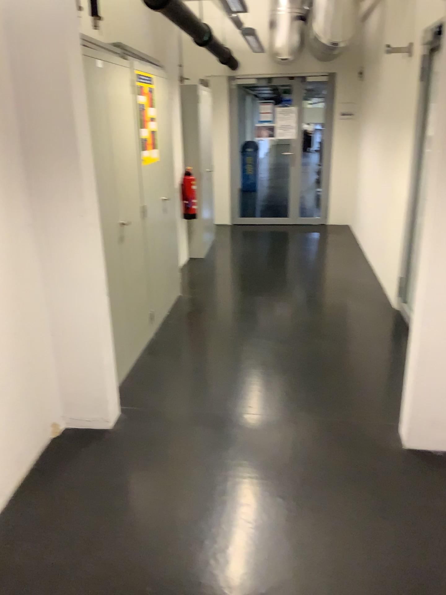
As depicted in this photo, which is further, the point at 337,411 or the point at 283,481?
the point at 337,411

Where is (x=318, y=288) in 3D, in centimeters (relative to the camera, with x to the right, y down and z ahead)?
(91, -3, 469)

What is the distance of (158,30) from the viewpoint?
425 cm

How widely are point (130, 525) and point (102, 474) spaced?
35 centimetres

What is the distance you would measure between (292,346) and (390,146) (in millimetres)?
2102

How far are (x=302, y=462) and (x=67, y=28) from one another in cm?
218

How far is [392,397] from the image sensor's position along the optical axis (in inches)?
112

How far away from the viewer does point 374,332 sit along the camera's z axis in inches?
146

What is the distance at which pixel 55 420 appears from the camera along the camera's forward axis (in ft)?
8.58

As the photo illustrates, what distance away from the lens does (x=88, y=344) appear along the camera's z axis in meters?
2.50

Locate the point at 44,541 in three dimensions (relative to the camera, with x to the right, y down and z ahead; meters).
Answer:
(-0.71, 1.00, 1.97)

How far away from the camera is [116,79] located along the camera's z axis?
9.49ft

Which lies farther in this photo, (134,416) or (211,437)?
(134,416)

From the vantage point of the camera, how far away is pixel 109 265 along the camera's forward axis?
287 centimetres

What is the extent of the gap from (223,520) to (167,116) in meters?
3.21

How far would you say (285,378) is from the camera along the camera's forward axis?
3092mm

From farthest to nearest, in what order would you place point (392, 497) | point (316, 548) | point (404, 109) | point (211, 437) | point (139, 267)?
point (404, 109), point (139, 267), point (211, 437), point (392, 497), point (316, 548)

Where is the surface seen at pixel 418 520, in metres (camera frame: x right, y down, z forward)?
(0.80, 0.93, 2.01)

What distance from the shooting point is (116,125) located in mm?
2904

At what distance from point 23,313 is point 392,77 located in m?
3.66

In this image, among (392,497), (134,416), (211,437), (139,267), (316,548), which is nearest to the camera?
(316,548)

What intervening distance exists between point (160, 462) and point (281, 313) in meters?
2.00

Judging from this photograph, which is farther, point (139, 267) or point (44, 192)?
point (139, 267)
